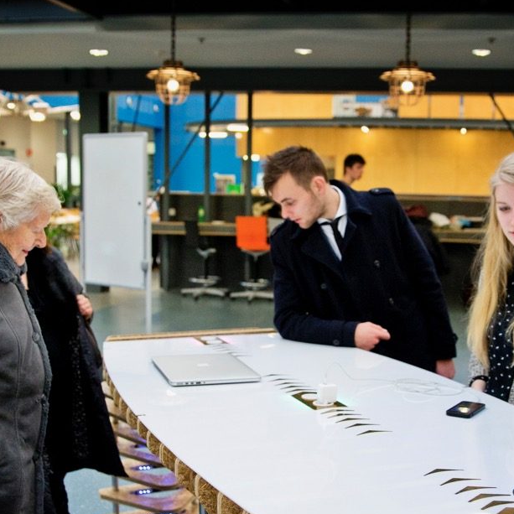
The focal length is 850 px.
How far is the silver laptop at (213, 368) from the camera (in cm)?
288.7
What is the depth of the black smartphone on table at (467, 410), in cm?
237.1
